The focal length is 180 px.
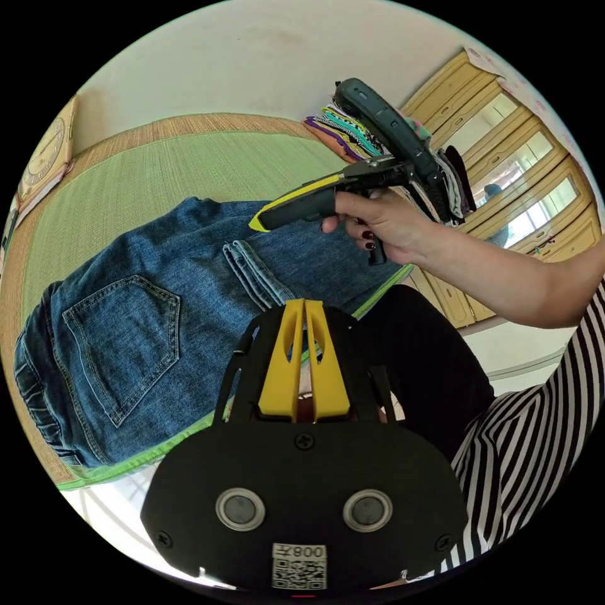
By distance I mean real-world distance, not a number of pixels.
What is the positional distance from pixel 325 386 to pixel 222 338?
244 mm

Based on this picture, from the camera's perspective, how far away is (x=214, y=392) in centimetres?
22.8

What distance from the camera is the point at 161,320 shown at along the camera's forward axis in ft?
0.75

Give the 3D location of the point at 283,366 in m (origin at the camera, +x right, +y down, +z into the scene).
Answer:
(-0.009, 0.027, 0.079)

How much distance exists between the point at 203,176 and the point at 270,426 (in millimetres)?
615

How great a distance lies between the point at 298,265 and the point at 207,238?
195 millimetres

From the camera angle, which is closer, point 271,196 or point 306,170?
point 271,196

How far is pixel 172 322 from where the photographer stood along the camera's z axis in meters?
0.24

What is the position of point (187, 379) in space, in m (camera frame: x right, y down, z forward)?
(-0.177, 0.108, 0.221)

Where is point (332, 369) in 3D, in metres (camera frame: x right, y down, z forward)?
(0.013, 0.028, 0.077)

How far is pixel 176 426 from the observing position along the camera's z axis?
18.3 centimetres

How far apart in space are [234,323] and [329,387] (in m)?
0.25

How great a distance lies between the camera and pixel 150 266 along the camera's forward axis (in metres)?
0.25

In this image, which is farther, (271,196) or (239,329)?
(271,196)

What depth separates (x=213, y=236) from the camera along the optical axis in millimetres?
310

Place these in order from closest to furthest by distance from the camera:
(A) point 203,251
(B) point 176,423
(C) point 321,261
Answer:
(B) point 176,423 → (A) point 203,251 → (C) point 321,261

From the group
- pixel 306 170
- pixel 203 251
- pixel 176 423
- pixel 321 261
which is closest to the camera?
pixel 176 423

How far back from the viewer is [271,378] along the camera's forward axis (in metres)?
0.07

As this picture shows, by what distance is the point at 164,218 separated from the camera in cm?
26.9

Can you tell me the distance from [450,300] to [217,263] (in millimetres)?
2327

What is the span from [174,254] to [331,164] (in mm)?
837

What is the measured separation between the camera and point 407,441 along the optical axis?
0.04 metres
